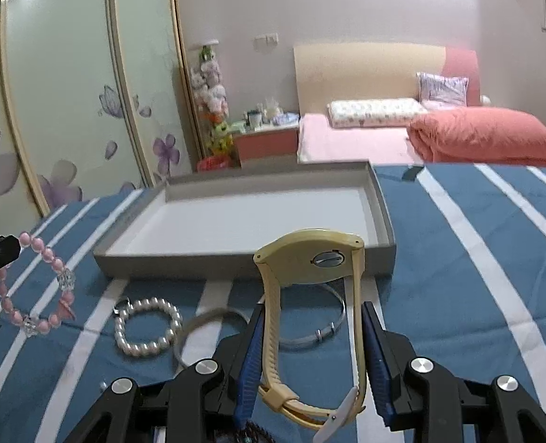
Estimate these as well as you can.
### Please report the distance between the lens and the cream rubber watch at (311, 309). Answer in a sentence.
The cream rubber watch at (311, 309) sits about 8.9 in away.

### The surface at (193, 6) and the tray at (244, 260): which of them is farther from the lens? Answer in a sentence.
The surface at (193, 6) is farther.

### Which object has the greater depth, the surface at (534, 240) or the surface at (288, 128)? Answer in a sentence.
I think the surface at (288, 128).

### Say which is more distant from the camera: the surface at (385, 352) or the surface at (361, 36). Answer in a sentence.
The surface at (361, 36) sits farther back.

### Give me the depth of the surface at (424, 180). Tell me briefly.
About 15.3 in from the camera.

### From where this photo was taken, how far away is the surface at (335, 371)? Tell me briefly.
Close to 6.8 in.

